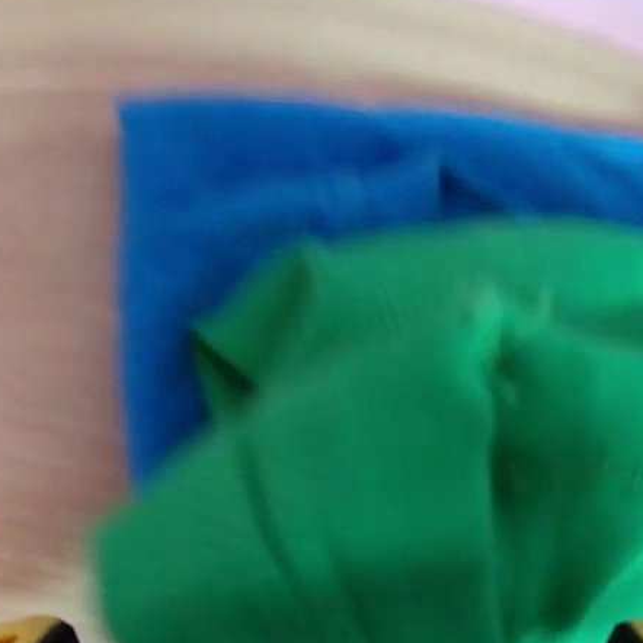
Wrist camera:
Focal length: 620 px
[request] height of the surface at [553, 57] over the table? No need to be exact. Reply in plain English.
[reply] Its height is 0 millimeters.
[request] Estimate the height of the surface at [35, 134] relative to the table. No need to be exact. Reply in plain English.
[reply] It's 0 millimeters up.
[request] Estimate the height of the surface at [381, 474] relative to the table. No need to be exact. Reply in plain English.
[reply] It's 64 millimeters up.
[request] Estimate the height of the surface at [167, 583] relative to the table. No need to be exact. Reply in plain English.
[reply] Its height is 56 millimeters.
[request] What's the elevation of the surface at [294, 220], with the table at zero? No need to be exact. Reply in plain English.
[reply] Its height is 21 millimeters.
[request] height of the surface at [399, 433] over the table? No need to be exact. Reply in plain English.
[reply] Its height is 65 millimeters.
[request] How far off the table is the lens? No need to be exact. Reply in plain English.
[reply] The camera is at 122 millimeters.
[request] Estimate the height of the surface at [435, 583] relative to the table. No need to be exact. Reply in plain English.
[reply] Its height is 62 millimeters.
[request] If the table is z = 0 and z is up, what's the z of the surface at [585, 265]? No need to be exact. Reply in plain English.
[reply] It's 47 millimeters up.
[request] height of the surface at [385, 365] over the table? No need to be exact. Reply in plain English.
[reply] Its height is 65 millimeters.
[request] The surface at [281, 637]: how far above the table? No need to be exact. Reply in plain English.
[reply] It's 58 millimeters up.
